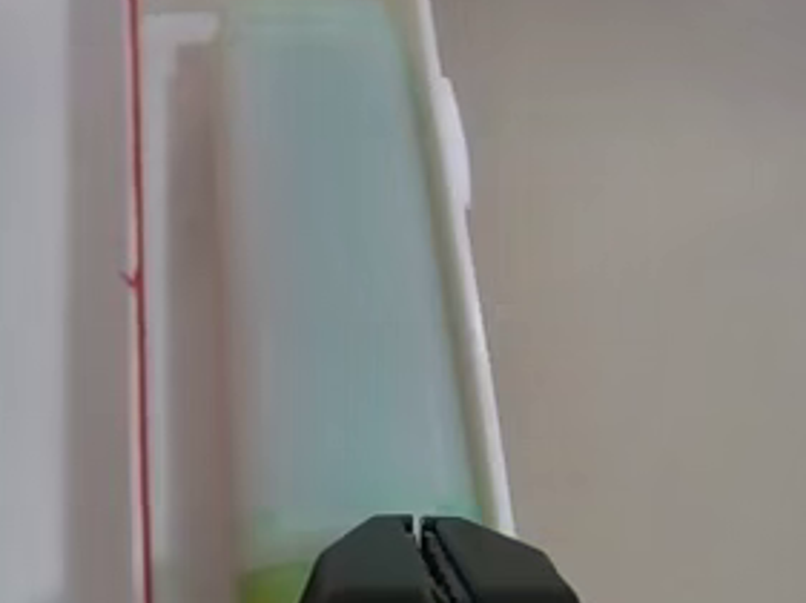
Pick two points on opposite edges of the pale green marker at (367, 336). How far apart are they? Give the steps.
Real span ≈ 2.4 cm
Edge pixels: (230, 343), (448, 333)
Span in the image = sqrt((448 - 230)^2 + (343 - 333)^2) = 218 px
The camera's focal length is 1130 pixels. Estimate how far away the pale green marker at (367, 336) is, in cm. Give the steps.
Depth = focal length * real span / span in the image = 1130 * 2.4 / 218 = 12.4 cm
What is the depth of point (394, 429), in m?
0.117
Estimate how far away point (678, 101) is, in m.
0.158
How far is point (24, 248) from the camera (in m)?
0.136
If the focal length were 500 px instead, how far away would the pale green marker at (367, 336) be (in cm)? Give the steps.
Depth = focal length * real span / span in the image = 500 * 2.4 / 218 = 5.5 cm
